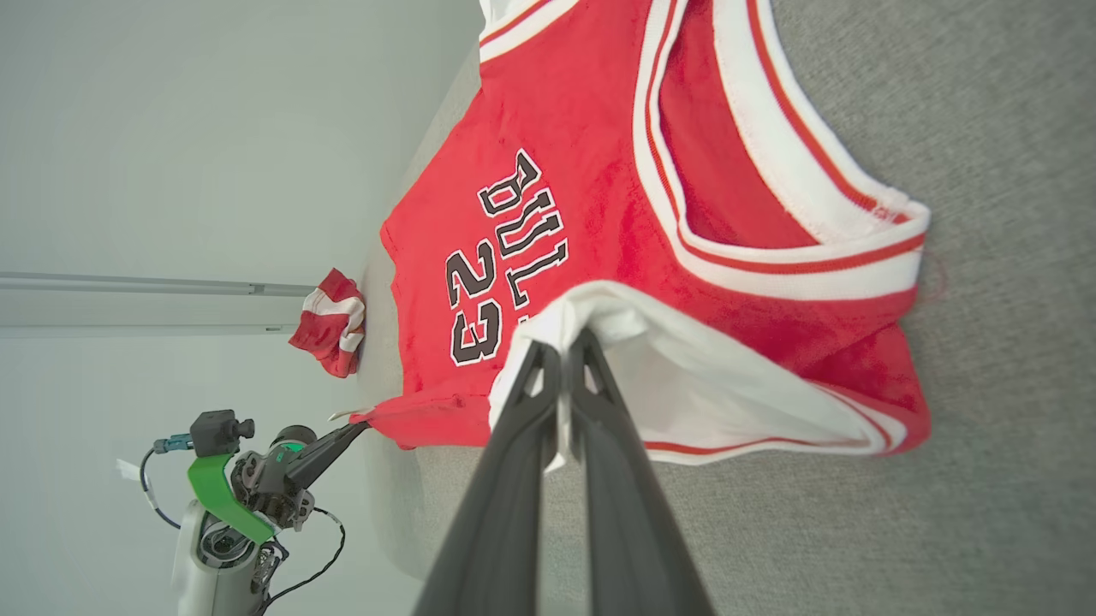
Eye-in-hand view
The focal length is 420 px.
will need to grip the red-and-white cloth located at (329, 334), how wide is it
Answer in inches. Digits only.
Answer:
3.5
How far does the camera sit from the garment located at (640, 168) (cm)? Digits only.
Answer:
18.8
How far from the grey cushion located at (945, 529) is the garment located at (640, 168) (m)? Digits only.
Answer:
0.162
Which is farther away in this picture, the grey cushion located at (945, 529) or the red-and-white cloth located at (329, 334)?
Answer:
red-and-white cloth
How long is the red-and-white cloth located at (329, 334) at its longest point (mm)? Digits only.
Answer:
130
